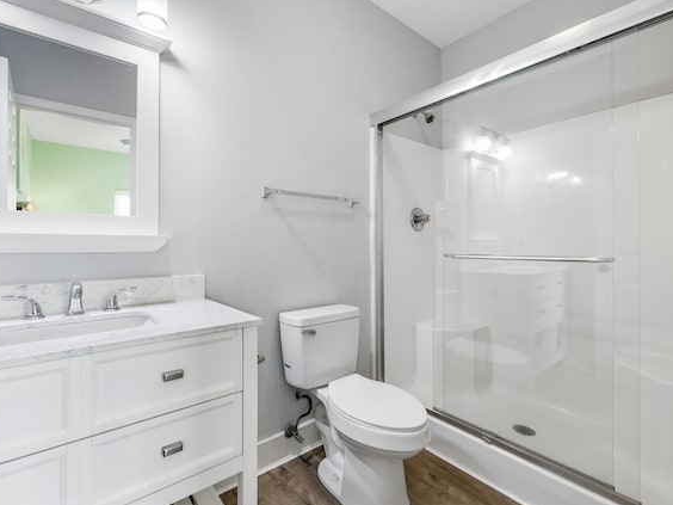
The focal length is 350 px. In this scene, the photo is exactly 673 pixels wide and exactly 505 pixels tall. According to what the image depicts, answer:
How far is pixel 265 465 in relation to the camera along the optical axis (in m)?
1.68

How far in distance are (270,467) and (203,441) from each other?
2.69 ft

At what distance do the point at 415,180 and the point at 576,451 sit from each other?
5.41 ft

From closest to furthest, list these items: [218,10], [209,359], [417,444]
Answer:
[209,359]
[417,444]
[218,10]

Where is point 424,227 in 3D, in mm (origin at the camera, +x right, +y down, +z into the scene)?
(578, -166, 2342)

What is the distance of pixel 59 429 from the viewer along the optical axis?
2.61 feet

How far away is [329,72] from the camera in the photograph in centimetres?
196

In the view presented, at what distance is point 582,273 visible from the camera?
1812 millimetres

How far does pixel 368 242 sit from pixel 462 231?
0.58 meters

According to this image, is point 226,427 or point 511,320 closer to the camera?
point 226,427

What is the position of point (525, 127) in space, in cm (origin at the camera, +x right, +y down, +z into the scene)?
(108, -72, 204)

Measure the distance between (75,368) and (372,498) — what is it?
1.16 meters

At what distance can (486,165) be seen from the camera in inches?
82.7

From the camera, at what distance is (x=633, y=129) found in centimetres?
174

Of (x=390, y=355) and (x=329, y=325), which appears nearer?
(x=329, y=325)

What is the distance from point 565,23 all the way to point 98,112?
8.11 feet

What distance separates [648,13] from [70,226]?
6.77ft

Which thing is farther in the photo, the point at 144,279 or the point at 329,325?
the point at 329,325

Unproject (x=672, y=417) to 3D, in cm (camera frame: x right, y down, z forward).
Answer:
(151, 74, 162)

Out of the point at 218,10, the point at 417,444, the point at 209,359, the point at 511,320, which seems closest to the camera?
the point at 209,359

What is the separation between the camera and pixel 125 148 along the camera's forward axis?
50.9 inches

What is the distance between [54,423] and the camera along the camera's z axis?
79cm

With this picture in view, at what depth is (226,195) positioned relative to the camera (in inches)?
61.0
